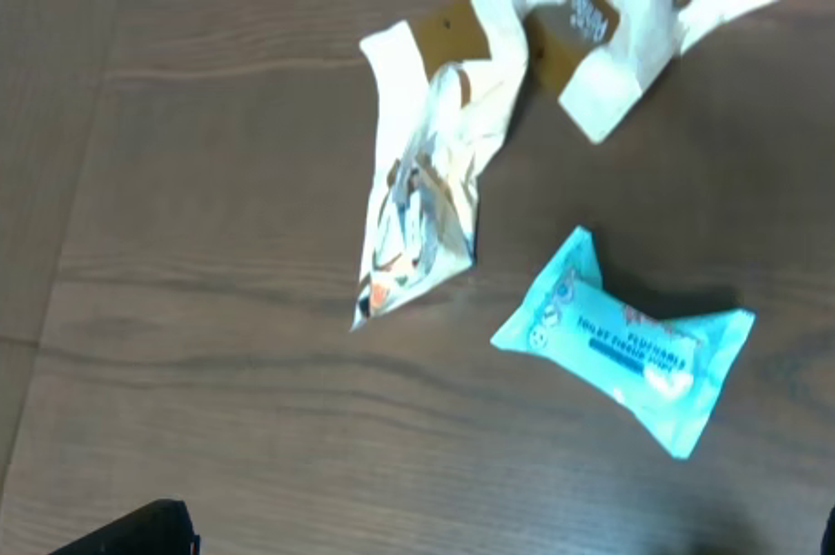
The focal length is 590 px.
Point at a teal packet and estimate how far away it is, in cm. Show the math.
Location: (623, 341)
Endpoints: (528, 292), (722, 389)
Apparent size = √((722 - 528)² + (389 - 292)²) = 217 px
True size ≈ 11.7 cm
Depth = focal length × true size / apparent size = 590 × 11.7 / 217 = 31.8 cm
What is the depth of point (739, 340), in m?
0.31
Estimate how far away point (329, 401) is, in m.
0.41
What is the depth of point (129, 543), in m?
0.08
